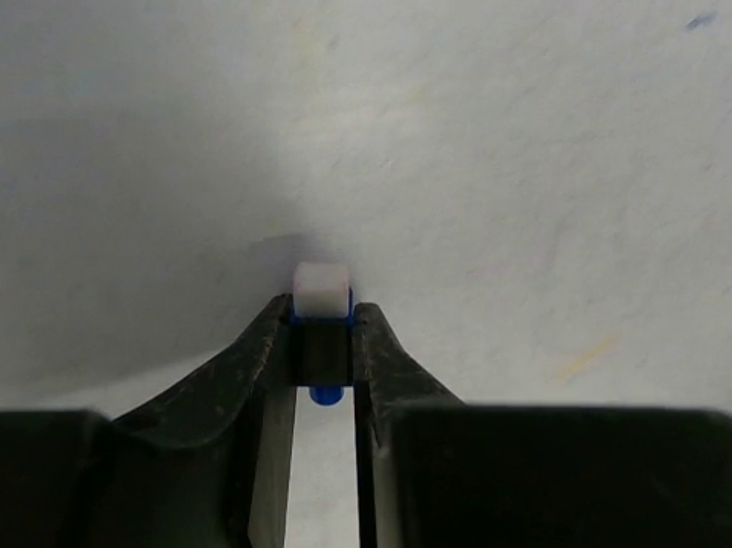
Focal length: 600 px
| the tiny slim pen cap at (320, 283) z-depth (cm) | 14 |
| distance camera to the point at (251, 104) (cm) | 12 |
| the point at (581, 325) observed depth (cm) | 19 |
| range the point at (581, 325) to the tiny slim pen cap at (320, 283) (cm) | 9 |
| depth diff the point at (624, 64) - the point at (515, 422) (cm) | 11 |
